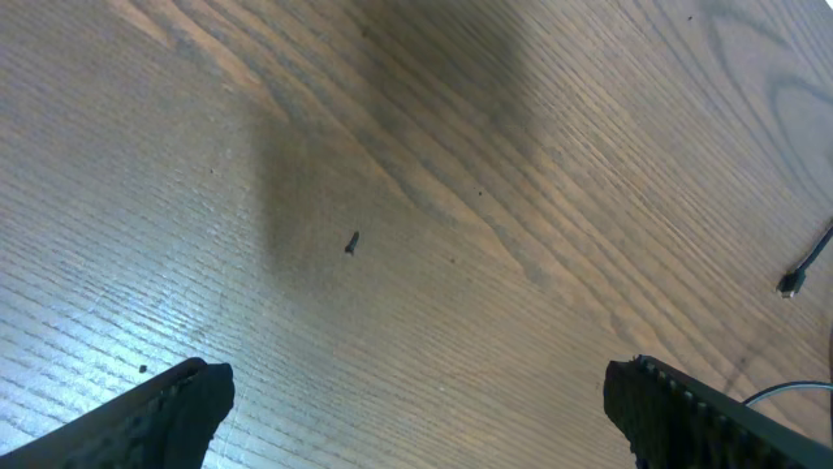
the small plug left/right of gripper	Right.
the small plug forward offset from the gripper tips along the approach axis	23 centimeters.
